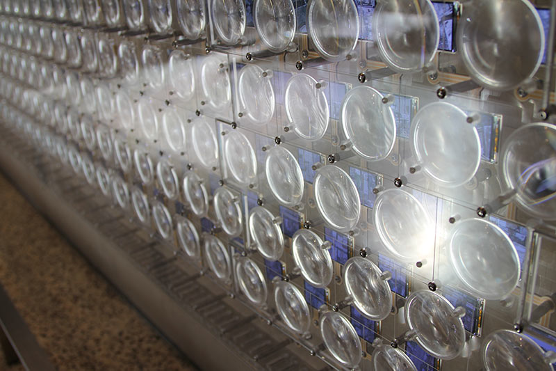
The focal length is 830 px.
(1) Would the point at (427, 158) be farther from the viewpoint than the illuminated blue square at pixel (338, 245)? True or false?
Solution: False.
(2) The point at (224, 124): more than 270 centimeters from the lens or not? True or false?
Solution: False.
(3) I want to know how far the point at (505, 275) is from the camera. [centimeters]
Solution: 96.6 centimeters.
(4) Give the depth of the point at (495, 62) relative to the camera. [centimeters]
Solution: 89.5 centimeters.
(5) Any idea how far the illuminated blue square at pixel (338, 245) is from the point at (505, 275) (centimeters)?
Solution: 32.7 centimeters.
